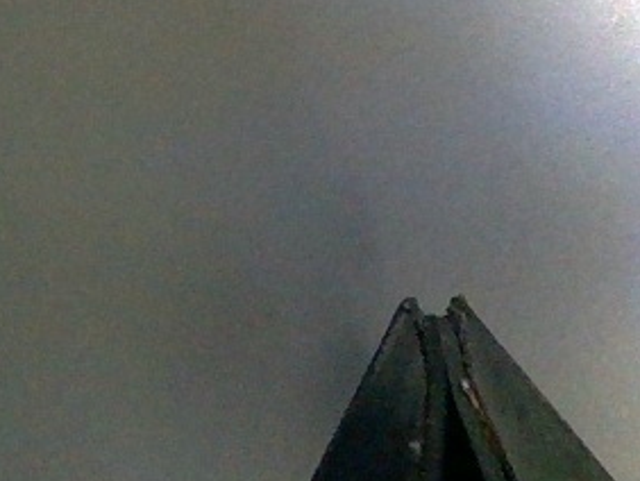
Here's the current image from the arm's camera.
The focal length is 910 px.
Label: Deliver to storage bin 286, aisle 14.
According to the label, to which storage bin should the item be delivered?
Storage bin 286.
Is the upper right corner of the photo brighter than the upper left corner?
Yes, it is brighter.
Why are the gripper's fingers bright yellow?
The gripper's fingers are not bright yellow; they are dark, nearly black.
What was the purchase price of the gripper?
The photo cannot show that.
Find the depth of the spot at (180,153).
0.116 m
